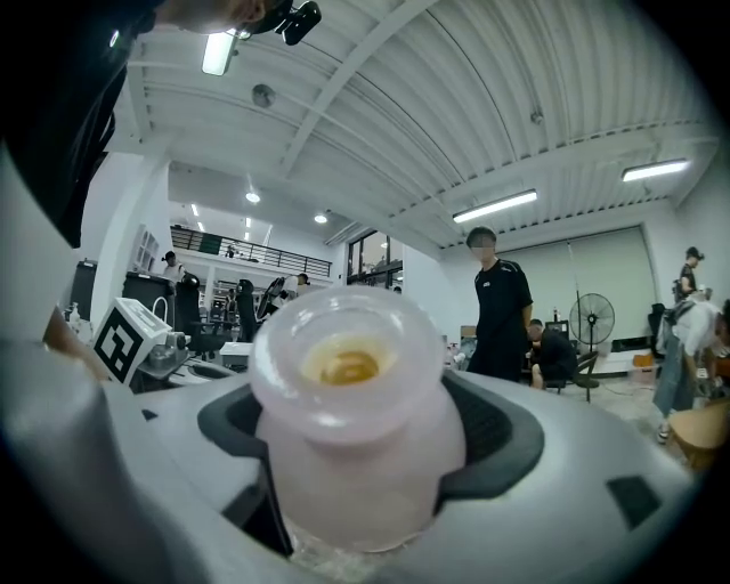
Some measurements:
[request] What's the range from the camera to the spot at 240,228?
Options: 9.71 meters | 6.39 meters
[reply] 6.39 meters
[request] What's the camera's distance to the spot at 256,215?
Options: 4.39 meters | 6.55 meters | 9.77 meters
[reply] 6.55 meters
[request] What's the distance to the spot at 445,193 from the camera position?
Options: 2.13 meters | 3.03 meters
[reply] 2.13 meters
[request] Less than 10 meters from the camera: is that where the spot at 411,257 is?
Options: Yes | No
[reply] Yes
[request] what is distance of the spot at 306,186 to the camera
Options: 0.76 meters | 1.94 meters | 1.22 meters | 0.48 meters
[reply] 1.94 meters
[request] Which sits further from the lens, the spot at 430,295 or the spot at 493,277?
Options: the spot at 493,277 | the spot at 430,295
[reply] the spot at 430,295
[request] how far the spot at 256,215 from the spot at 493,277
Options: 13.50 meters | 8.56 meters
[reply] 8.56 meters
